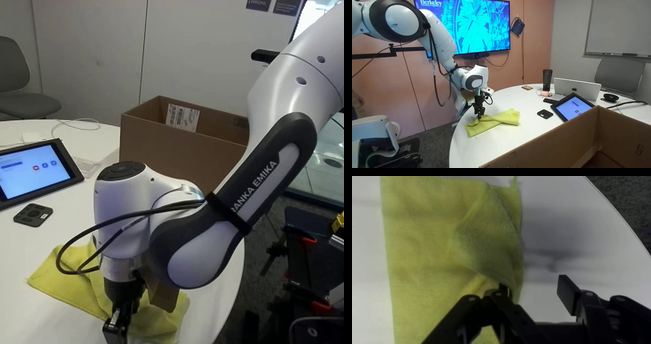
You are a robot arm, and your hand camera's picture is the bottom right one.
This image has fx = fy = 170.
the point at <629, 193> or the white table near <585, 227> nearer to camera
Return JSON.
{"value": "white table near <585, 227>"}
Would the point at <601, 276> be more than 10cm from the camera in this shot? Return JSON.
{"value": true}
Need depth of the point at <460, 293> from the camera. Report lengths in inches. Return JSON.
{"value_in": 6.6}
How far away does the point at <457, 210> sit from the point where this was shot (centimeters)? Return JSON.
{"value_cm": 16.4}
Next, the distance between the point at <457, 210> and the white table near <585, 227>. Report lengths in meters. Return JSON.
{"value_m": 0.135}
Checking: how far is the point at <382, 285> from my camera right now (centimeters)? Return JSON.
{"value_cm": 17.5}
